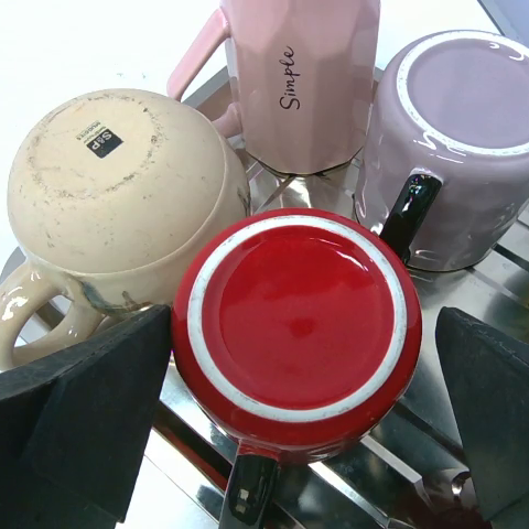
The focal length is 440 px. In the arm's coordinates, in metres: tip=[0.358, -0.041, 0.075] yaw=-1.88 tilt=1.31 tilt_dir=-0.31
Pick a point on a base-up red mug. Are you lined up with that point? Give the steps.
Base-up red mug: pixel (298, 314)
Spot straight below the gripper: (305, 317)
Error right in the image ≈ -0.001 m
Error up in the image ≈ -0.006 m
Image right, in the arm's axes = (cos(yaw), sin(yaw)) = (cos(-1.88), sin(-1.88)) = (-0.304, -0.953)
Image up, in the arm's axes = (-sin(yaw), cos(yaw)) = (0.953, -0.304)
Move = error right * image right + error up * image up = -0.001 * (-0.304, -0.953) + (-0.006) * (0.953, -0.304) = (-0.005, 0.003) m
Goal = tip + move = (0.358, -0.041) + (-0.005, 0.003) = (0.353, -0.038) m
Length of the move = sqrt((-0.005)^2 + 0.003^2) = 0.006 m
Lined up (within 0.02 m)? 0.006 < 0.02, so yes
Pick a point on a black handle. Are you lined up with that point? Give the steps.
Black handle: pixel (420, 190)
Spot straight below the gripper: (305, 317)
Error right in the image ≈ 0.045 m
Error up in the image ≈ 0.052 m
Image right, in the arm's axes = (cos(yaw), sin(yaw)) = (cos(-1.88), sin(-1.88)) = (-0.304, -0.953)
Image up, in the arm's axes = (-sin(yaw), cos(yaw)) = (0.953, -0.304)
Move = error right * image right + error up * image up = 0.045 * (-0.304, -0.953) + 0.052 * (0.953, -0.304) = (0.036, -0.059) m
Goal = tip + move = (0.358, -0.041) + (0.036, -0.059) = (0.394, -0.100) m
Length of the move = sqrt(0.036^2 + (-0.059)^2) = 0.069 m
Lined up (within 0.02 m)? 0.069 >= 0.02, so no
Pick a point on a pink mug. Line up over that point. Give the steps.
Pink mug: pixel (300, 54)
Spot straight below the gripper: (305, 317)
Error right in the image ≈ -0.003 m
Error up in the image ≈ 0.124 m
Image right, in the arm's axes = (cos(yaw), sin(yaw)) = (cos(-1.88), sin(-1.88)) = (-0.304, -0.953)
Image up, in the arm's axes = (-sin(yaw), cos(yaw)) = (0.953, -0.304)
Move = error right * image right + error up * image up = -0.003 * (-0.304, -0.953) + 0.124 * (0.953, -0.304) = (0.119, -0.035) m
Goal = tip + move = (0.358, -0.041) + (0.119, -0.035) = (0.477, -0.076) m
Length of the move = sqrt(0.119^2 + (-0.035)^2) = 0.124 m
Lined up before moving (within 0.02 m)? 0.124 >= 0.02, so no
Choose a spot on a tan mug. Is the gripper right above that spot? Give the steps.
Tan mug: pixel (126, 181)
Spot straight below the gripper: (305, 317)
Error right in the image ≈ -0.066 m
Error up in the image ≈ 0.049 m
Image right, in the arm's axes = (cos(yaw), sin(yaw)) = (cos(-1.88), sin(-1.88)) = (-0.304, -0.953)
Image up, in the arm's axes = (-sin(yaw), cos(yaw)) = (0.953, -0.304)
Move = error right * image right + error up * image up = -0.066 * (-0.304, -0.953) + 0.049 * (0.953, -0.304) = (0.067, 0.048) m
Goal = tip + move = (0.358, -0.041) + (0.067, 0.048) = (0.425, 0.007) m
Length of the move = sqrt(0.067^2 + 0.048^2) = 0.082 m
Lined up (within 0.02 m)? 0.082 >= 0.02, so no
